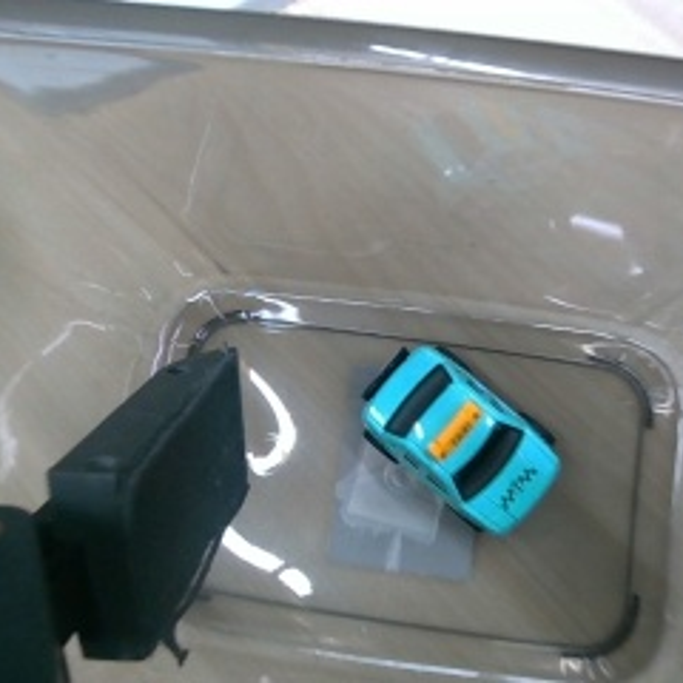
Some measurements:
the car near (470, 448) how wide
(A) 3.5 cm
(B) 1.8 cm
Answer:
(A) 3.5 cm
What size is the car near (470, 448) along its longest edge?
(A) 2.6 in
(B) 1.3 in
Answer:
(A) 2.6 in
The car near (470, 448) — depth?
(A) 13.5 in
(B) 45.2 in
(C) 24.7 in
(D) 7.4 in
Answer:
(D) 7.4 in
